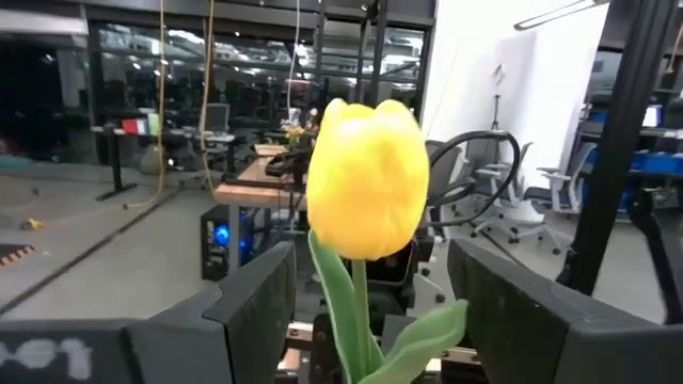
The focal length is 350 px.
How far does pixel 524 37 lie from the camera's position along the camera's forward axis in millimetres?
4022

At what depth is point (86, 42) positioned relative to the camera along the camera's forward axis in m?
4.34

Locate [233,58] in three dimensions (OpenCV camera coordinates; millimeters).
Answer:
(-1478, -1834, 4601)

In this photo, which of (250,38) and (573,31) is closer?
(573,31)

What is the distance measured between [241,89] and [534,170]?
377.8 cm

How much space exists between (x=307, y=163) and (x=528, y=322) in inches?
74.62

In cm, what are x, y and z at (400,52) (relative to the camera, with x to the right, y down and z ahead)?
(81.0, -202.4, 489.4)

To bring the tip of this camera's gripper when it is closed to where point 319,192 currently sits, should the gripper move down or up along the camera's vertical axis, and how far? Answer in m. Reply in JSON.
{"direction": "up", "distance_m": 0.020}

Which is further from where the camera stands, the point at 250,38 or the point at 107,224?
the point at 250,38

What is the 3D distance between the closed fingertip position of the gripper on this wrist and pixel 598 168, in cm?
51.8

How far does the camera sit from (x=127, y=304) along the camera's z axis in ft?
6.90

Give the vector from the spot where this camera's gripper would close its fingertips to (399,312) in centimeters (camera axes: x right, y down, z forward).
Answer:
(2.7, 5.9, 12.0)

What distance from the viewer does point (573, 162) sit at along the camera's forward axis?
12.804ft

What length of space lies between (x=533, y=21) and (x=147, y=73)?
15.782 feet

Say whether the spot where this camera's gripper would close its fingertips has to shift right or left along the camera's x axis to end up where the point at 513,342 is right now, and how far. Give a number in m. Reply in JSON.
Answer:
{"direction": "right", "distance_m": 0.026}

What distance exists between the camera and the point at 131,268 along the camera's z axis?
2.51 meters

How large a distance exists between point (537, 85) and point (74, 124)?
19.095 ft

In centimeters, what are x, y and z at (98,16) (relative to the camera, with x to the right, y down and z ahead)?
(-308.7, -225.3, 430.5)

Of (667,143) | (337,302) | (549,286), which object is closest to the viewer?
(549,286)

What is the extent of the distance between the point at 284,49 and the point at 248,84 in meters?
0.69

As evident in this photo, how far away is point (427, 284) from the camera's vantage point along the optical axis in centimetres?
269.9

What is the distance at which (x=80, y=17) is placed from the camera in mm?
4253

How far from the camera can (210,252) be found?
95.05 inches

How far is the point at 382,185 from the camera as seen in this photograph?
0.08m

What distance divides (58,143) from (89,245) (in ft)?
8.92

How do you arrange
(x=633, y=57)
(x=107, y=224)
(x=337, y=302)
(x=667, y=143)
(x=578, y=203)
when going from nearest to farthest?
1. (x=337, y=302)
2. (x=633, y=57)
3. (x=107, y=224)
4. (x=578, y=203)
5. (x=667, y=143)
